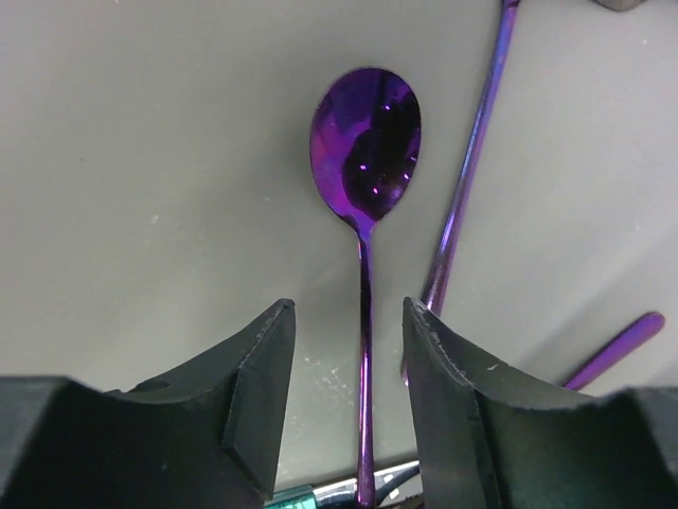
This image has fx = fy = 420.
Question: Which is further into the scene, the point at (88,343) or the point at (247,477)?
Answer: point at (88,343)

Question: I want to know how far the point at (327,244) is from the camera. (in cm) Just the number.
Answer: 15.9

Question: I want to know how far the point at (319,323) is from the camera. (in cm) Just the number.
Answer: 16.4

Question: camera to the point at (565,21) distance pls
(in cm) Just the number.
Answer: 15.7

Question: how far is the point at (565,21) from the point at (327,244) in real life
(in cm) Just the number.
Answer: 12.5

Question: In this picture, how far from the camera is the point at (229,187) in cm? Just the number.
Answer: 14.9

